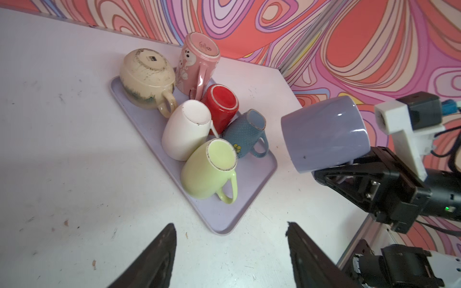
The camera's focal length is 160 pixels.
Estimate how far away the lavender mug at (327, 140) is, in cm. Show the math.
Physical span ≈ 7.9 cm
Edge pixels: (315, 103), (335, 165)
Span in the image = √((335 - 315)² + (165 - 103)²) = 65 px
Depth = focal length × physical span / span in the image = 160 × 7.9 / 65 = 19.4 cm
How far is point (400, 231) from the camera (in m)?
0.196
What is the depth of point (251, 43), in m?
0.673
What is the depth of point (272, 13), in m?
0.601
